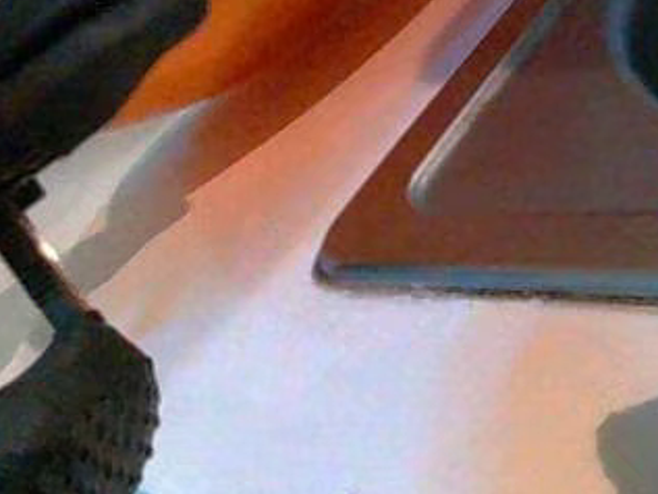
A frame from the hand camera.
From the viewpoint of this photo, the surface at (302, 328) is 20.3 cm away.
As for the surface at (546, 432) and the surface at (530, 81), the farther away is the surface at (530, 81).
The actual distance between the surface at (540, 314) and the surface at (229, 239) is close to 13.4 cm.
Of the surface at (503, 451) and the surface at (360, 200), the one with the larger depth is the surface at (360, 200).
